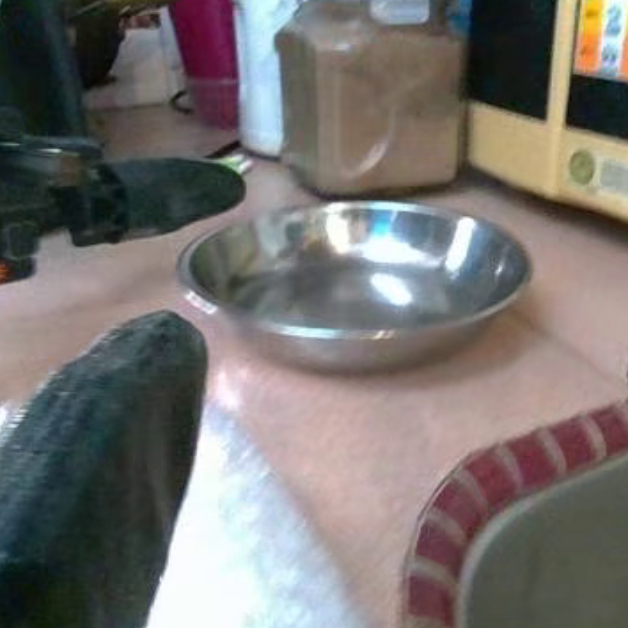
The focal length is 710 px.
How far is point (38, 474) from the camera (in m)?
0.061
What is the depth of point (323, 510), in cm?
22.3
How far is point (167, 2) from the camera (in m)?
0.555
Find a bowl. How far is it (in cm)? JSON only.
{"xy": [352, 272], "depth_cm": 37.2}
